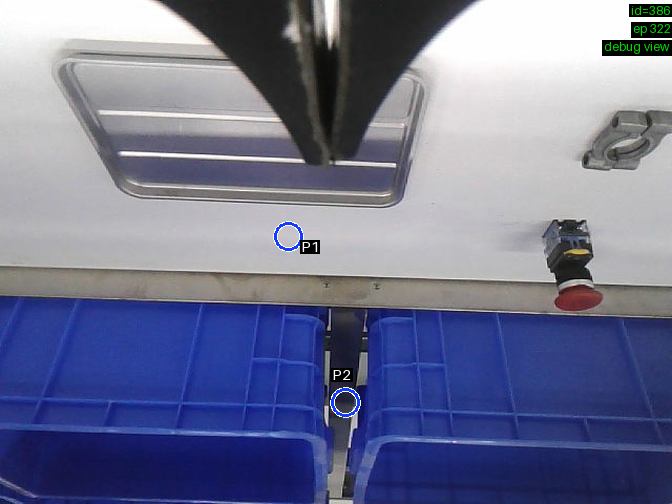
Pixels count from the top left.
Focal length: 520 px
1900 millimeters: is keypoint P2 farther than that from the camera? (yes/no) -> No.
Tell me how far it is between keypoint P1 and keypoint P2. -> Approximately 398 millimeters.
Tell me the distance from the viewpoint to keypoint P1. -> Approximately 512 millimeters.
